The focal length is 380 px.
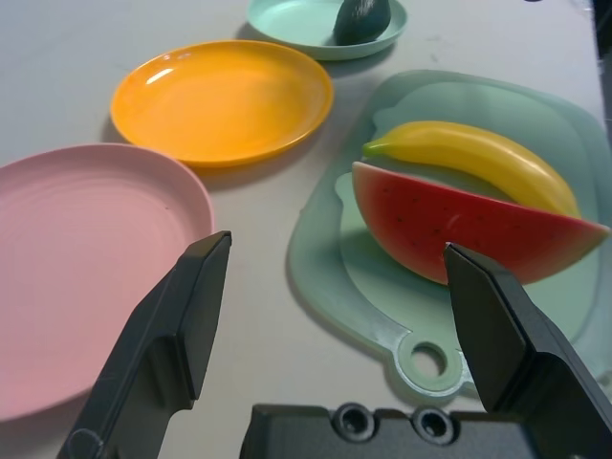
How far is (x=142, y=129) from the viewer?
331mm

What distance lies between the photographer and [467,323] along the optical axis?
0.109 meters

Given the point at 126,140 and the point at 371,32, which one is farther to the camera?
the point at 371,32

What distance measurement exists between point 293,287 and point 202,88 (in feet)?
0.820

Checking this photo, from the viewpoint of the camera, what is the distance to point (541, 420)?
81 millimetres

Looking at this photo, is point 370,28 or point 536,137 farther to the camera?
point 370,28

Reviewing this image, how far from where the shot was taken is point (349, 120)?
355 millimetres

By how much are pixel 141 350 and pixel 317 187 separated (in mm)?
230

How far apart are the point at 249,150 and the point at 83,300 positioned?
166 millimetres

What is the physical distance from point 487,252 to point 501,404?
0.127m

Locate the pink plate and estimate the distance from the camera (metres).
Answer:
[86, 250], 0.253 metres

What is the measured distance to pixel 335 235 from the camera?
0.858ft

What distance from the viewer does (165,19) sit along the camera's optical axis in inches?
19.33

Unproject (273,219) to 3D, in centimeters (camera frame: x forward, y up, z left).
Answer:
(27.5, 0.8, 2.4)

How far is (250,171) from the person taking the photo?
1.009 ft

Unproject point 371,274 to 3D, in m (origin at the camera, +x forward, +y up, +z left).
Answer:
(0.239, -0.028, -0.042)

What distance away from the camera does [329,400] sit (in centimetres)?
19.3

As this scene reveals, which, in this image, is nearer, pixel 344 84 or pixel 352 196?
pixel 352 196

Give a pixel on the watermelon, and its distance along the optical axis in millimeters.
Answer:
(468, 225), 199 millimeters
